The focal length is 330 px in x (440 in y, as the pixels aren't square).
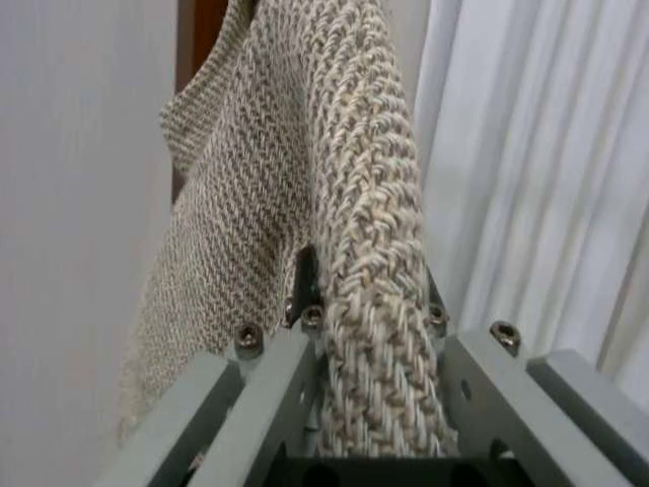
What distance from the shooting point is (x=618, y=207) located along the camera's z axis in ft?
1.143

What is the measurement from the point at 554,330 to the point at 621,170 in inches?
5.91

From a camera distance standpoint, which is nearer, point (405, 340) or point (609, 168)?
point (405, 340)

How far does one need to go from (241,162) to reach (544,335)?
41.6 cm

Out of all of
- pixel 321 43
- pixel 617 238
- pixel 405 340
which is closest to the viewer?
pixel 405 340

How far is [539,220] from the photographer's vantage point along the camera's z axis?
1.310ft

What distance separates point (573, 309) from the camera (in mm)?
378

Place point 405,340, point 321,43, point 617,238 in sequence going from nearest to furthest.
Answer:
1. point 405,340
2. point 321,43
3. point 617,238

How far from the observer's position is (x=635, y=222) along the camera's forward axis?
13.50 inches

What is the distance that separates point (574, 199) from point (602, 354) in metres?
0.134

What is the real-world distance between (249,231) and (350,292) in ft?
0.253

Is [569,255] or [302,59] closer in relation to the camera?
[302,59]

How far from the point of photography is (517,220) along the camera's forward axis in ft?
1.376

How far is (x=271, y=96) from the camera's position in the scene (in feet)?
0.484

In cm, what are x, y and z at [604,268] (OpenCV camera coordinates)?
(31.3, 1.9, 35.6)

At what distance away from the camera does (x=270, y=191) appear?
0.152 m

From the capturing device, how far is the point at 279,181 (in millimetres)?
151

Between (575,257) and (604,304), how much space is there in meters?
0.047

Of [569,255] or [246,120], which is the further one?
[569,255]

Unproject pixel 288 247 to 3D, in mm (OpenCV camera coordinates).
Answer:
(-15, 0, 153)

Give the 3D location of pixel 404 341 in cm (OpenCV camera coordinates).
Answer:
(2.2, 1.9, 8.6)

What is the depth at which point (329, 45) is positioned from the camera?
115 millimetres
